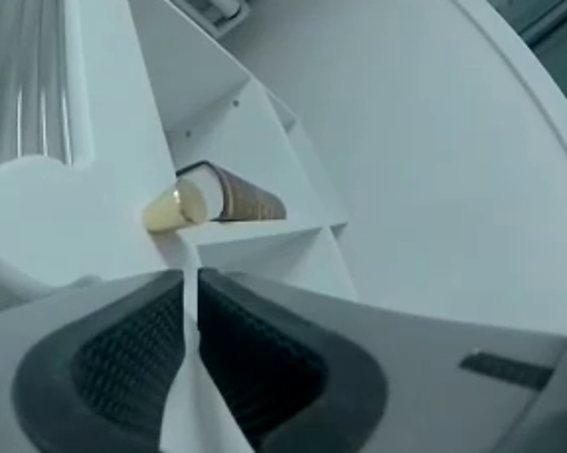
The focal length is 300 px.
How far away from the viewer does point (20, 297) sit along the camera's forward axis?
0.084m

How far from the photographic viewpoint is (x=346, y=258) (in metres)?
0.788

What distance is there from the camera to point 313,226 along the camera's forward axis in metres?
0.480

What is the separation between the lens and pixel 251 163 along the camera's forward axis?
55.8 cm

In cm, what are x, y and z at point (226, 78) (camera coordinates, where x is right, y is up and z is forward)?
(-9.8, 27.9, 51.5)

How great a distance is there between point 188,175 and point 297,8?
4.266ft

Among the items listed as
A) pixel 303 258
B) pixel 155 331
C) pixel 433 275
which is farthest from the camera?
pixel 433 275

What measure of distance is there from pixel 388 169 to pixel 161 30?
89.3cm

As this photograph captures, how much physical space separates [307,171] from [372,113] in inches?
17.36

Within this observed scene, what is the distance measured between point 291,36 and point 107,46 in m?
1.253

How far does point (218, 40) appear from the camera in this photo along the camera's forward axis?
123.3cm

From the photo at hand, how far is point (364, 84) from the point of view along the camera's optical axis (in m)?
1.060

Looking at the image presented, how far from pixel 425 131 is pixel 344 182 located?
327 mm

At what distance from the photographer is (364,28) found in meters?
1.050

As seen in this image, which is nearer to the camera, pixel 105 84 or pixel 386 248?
pixel 105 84

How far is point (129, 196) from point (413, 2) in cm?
134.9

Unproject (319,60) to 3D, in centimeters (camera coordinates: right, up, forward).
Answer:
(17.6, 64.6, 110.8)

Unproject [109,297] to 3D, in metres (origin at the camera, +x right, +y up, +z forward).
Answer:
(-0.051, -0.025, 0.084)

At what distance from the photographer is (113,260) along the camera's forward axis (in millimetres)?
108

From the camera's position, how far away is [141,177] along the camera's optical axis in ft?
0.405

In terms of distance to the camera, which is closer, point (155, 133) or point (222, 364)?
point (222, 364)

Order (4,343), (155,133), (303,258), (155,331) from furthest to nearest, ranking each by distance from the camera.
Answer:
(303,258)
(155,133)
(155,331)
(4,343)

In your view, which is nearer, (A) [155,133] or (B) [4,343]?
(B) [4,343]
